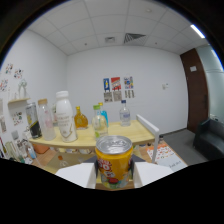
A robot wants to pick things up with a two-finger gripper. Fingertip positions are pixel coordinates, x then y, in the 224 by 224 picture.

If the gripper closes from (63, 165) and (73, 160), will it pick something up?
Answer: No

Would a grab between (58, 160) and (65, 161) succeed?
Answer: Yes

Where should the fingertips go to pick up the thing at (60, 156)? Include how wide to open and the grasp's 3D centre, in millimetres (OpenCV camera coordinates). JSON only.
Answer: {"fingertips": [[57, 163], [66, 159]], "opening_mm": 45, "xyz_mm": [-189, 184, 250]}

